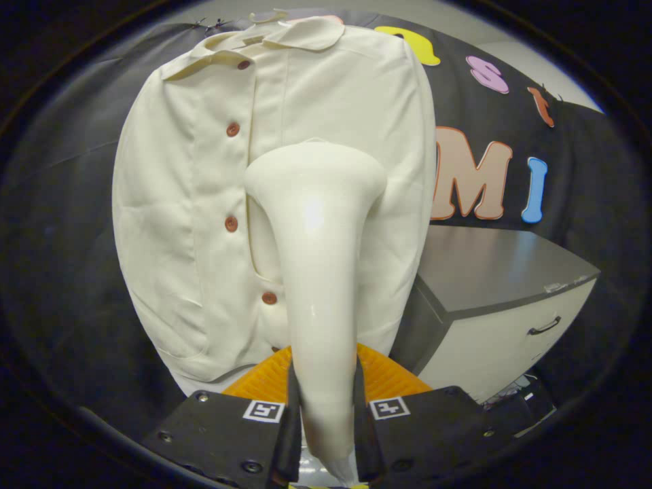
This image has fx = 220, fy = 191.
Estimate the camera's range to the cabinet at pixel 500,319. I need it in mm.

Looks like 184 mm.

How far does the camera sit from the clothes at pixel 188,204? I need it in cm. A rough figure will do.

18 cm from the camera.

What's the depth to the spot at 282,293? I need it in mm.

Close to 197 mm.

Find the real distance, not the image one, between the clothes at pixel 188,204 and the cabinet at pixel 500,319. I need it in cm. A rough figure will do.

Best guess: 36 cm.

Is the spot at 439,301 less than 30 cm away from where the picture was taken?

yep

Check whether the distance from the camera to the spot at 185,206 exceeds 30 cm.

nope

